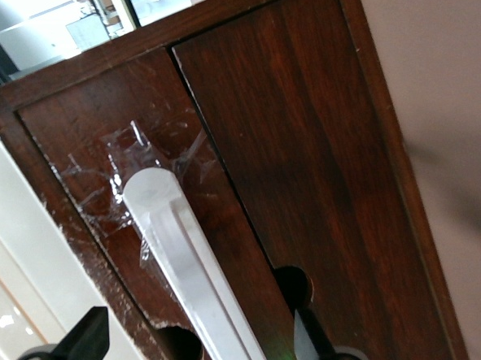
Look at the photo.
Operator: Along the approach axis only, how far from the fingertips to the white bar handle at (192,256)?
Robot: 11 mm forward.
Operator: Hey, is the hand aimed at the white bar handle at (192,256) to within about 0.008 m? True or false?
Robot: false
